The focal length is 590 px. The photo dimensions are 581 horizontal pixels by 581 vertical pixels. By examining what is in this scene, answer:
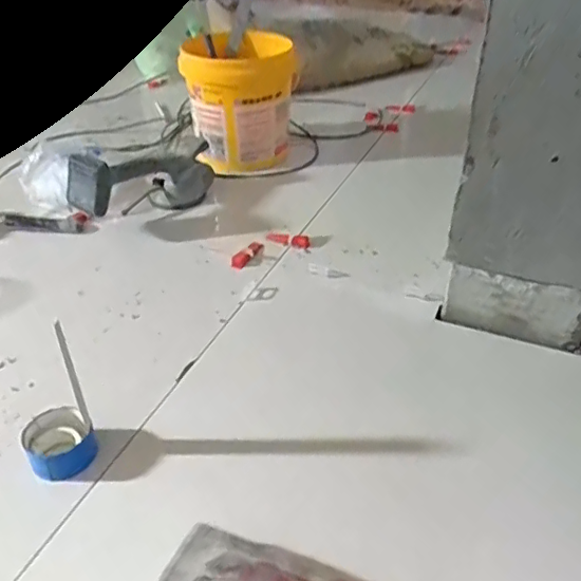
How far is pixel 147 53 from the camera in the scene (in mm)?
1802

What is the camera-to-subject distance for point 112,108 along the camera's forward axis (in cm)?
186.0

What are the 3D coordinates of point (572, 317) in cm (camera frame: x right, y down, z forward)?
(38.6, 3.7, 81.3)

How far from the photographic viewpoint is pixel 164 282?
974 millimetres

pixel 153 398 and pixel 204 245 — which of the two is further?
pixel 204 245

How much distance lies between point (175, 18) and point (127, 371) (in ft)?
4.560

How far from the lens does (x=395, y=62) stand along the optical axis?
1.791 metres

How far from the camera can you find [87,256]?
1.041 m

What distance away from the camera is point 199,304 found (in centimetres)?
93.3

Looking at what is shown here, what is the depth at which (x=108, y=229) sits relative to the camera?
1.104m

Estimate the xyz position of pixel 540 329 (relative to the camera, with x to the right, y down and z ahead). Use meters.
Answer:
(0.355, 0.055, 0.841)

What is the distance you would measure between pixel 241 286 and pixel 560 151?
1.648ft

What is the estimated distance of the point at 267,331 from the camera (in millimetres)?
877

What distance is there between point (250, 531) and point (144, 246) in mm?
600

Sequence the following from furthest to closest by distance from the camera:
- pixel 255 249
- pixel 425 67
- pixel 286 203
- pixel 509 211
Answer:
pixel 425 67
pixel 286 203
pixel 255 249
pixel 509 211

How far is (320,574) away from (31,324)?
23.04 inches

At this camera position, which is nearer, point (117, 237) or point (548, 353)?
point (548, 353)

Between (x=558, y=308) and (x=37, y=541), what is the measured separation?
70.2 cm

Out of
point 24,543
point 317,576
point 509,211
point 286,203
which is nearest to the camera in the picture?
point 317,576

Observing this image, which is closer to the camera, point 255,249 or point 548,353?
point 548,353

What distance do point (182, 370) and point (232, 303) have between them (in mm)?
148

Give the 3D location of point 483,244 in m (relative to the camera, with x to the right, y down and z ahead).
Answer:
(0.266, -0.063, 0.816)

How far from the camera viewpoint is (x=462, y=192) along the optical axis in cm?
77.9
